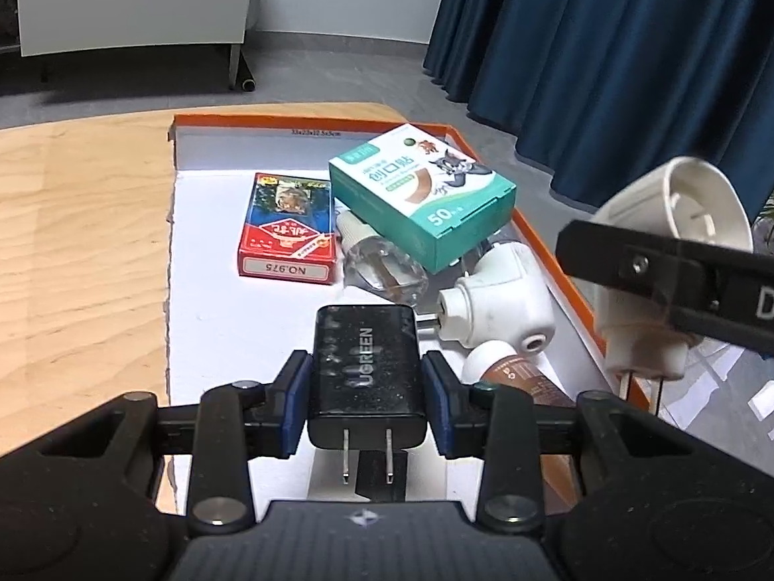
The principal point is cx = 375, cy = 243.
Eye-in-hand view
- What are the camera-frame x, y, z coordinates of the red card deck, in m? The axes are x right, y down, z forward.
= (-0.047, -0.013, 0.309)
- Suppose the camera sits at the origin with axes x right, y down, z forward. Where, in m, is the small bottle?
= (0.072, 0.059, 0.238)
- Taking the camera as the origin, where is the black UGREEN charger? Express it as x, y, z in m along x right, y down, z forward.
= (0.000, 0.033, 0.138)
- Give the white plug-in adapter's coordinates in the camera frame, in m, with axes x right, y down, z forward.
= (0.074, 0.032, 0.262)
